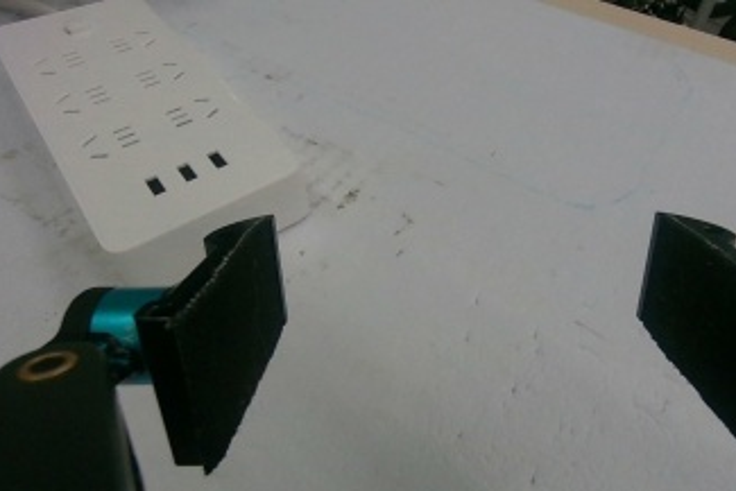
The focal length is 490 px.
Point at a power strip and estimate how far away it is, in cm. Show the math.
Location: (175, 164)
Opposite edges: (62, 169), (222, 85)
Size in pixels = √((222 - 62)² + (169 - 85)²) = 181 px
Actual size ≈ 8.4 cm
Depth = focal length × actual size / size in pixels = 490 × 8.4 / 181 = 22.7 cm
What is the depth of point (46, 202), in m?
0.239
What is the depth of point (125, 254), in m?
0.185
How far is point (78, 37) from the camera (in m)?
0.278
